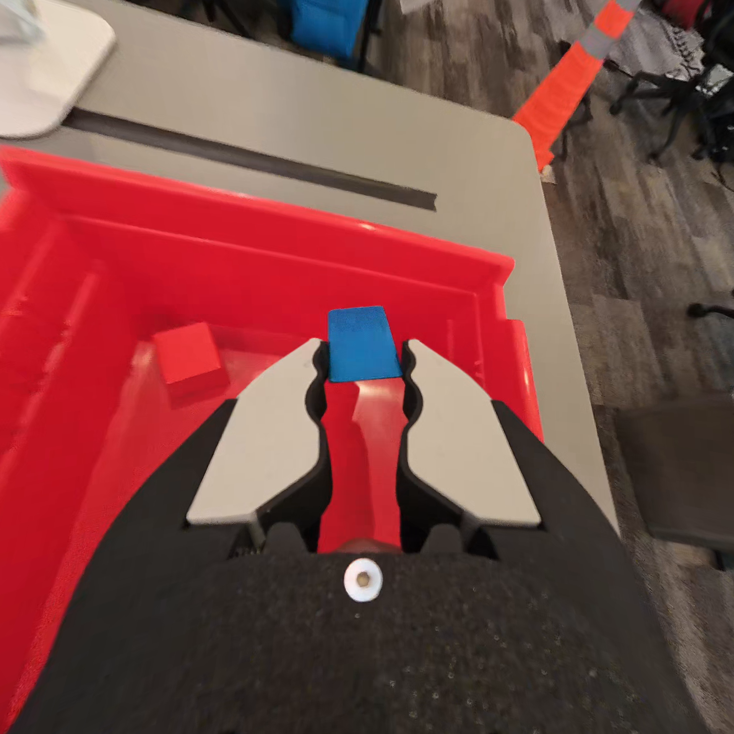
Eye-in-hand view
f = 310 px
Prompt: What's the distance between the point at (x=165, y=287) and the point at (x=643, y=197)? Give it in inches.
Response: 92

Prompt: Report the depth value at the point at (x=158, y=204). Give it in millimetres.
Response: 129

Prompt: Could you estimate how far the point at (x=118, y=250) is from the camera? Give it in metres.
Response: 0.15

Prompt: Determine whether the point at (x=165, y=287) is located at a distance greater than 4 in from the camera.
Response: yes

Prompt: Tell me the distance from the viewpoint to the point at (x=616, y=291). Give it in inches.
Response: 53

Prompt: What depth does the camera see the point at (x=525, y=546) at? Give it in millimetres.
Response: 58

